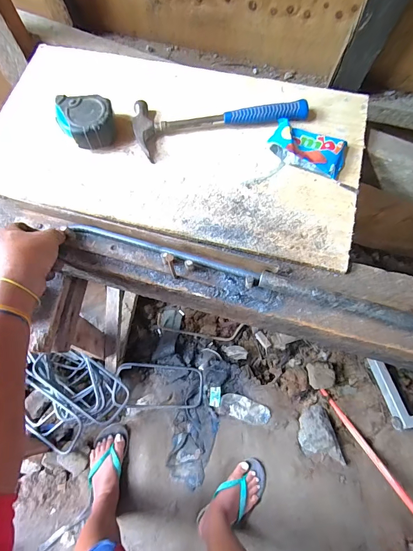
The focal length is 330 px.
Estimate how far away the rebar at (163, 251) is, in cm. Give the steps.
Edges: (70, 226), (260, 278)
True span ≈ 26.8 cm
Span in the image = √((260 - 70)² + (278 - 226)²) = 197 px
Distance from the camera = focal length · true span / span in the image = 330 · 26.8 / 197 = 44.9 cm
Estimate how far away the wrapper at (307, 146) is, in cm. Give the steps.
Edges: (269, 137), (344, 164)
True span ≈ 11.7 cm
Span in the image = √((344 - 269)² + (164 - 137)²) = 80 px
Distance from the camera = focal length · true span / span in the image = 330 · 11.7 / 80 = 48.3 cm
